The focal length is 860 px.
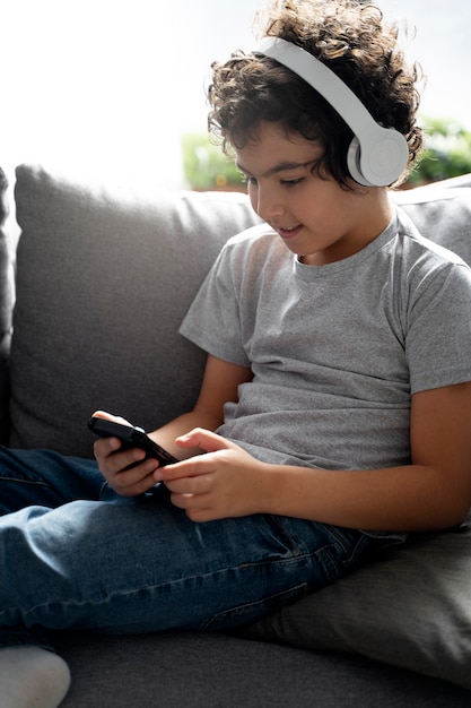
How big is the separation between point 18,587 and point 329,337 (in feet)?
1.75

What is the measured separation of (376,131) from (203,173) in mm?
2060

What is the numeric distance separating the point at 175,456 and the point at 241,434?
0.12 meters

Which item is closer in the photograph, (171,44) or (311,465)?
(311,465)

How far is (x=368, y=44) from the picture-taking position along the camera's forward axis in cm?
119

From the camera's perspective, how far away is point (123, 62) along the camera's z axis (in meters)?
2.40

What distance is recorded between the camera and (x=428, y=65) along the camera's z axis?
2.90 metres

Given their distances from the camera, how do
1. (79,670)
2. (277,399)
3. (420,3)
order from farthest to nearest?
(420,3)
(277,399)
(79,670)

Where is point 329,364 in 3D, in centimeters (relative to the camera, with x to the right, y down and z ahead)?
(13, 2, 123)

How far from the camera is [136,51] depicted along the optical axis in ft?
7.95

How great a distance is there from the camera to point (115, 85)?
2400 millimetres

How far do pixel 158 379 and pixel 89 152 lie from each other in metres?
1.23

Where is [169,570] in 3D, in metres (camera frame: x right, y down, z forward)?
(-0.08, 0.27, 1.06)

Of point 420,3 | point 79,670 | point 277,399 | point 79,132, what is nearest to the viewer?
point 79,670

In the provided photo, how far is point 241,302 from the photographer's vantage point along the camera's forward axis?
4.47ft

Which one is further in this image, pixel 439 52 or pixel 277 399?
pixel 439 52

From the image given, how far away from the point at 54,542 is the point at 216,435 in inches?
9.6

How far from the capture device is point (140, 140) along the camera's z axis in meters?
2.50

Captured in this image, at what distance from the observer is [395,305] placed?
46.5 inches

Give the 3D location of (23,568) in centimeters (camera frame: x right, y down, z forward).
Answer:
(-25, 25, 102)

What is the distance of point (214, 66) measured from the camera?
4.22 feet

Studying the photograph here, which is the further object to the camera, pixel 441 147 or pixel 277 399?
pixel 441 147

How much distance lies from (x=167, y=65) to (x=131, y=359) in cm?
139
